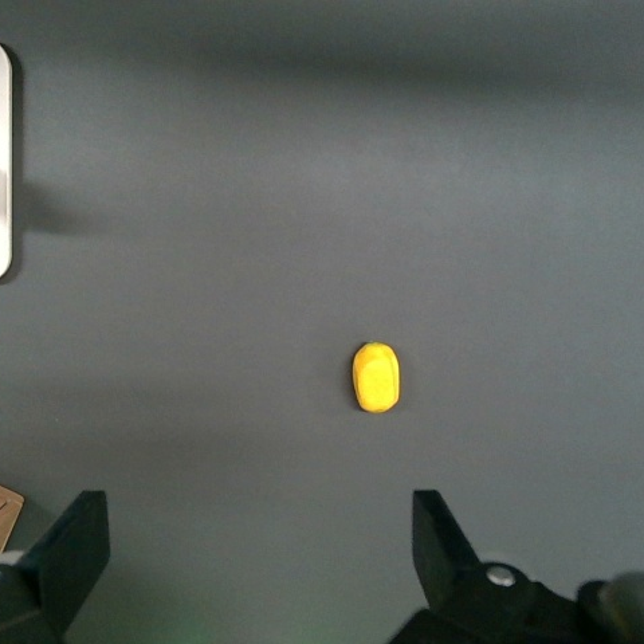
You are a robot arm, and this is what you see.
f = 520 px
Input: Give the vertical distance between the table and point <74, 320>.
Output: 0.0 inches
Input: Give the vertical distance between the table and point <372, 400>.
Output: 1.5 inches
